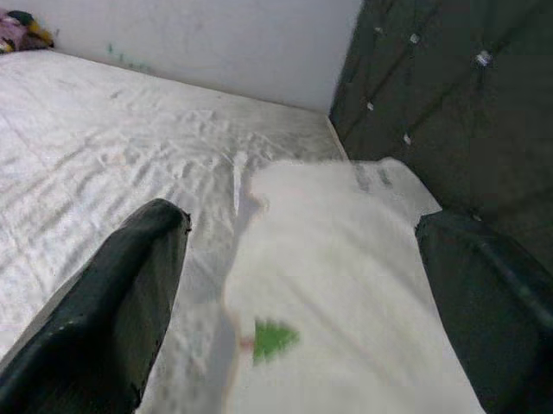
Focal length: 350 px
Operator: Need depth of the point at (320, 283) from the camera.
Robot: It's 327 mm away.
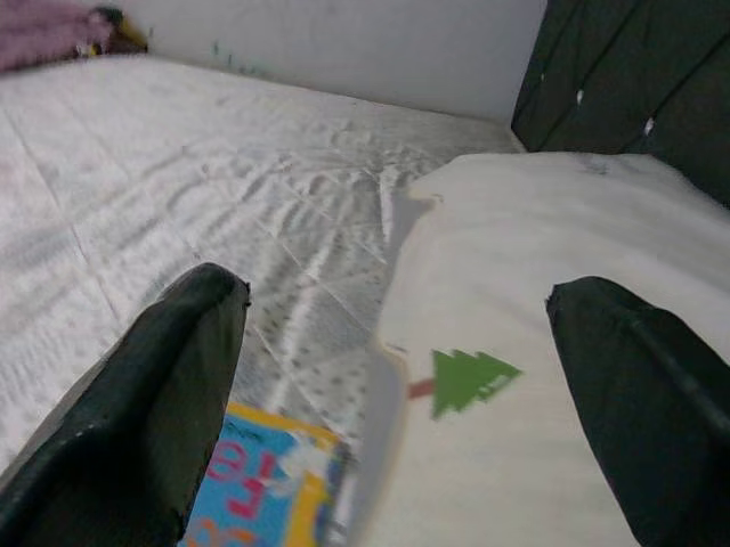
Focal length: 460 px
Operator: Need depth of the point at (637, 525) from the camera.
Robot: It's 74 mm away.
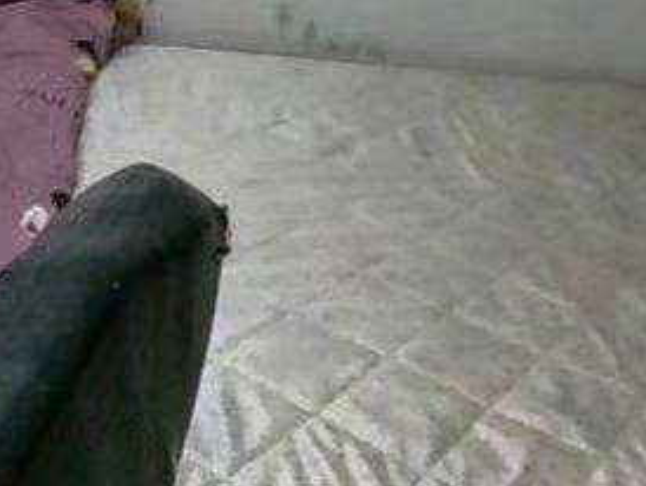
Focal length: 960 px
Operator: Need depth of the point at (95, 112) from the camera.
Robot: It's 1128 mm away.
